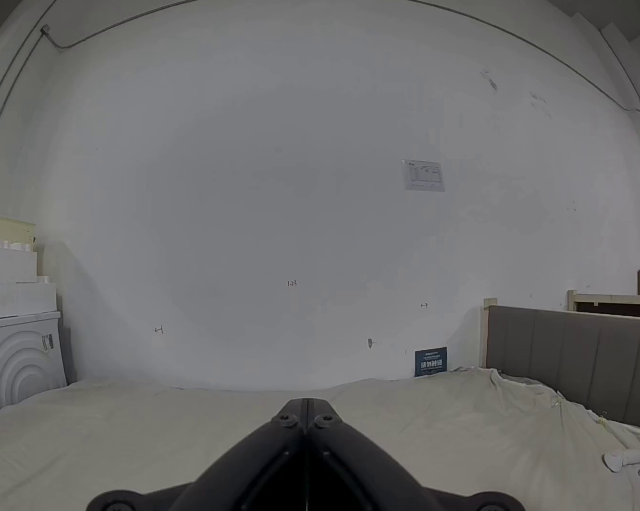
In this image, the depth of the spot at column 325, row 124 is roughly 50.4 in.
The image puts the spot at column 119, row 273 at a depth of 43.8 in.
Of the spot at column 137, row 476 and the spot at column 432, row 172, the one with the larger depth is the spot at column 432, row 172.
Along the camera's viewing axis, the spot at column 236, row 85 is 49.9 in out.
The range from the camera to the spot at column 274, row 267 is 46.5 in.
